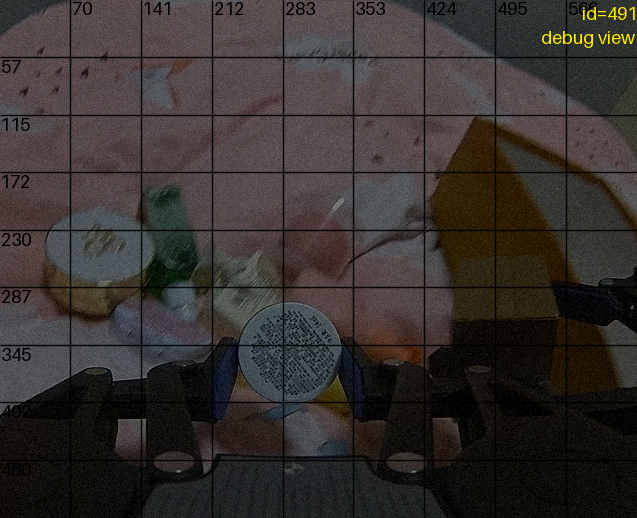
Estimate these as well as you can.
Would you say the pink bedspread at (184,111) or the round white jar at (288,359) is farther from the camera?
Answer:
the pink bedspread
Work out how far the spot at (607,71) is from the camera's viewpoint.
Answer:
roughly 73 inches
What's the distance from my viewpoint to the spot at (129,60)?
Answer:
roughly 17 inches
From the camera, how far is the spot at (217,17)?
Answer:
roughly 22 inches
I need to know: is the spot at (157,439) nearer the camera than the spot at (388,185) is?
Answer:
yes
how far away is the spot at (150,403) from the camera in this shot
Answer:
roughly 3 inches
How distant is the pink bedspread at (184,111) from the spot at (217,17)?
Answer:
roughly 12 inches
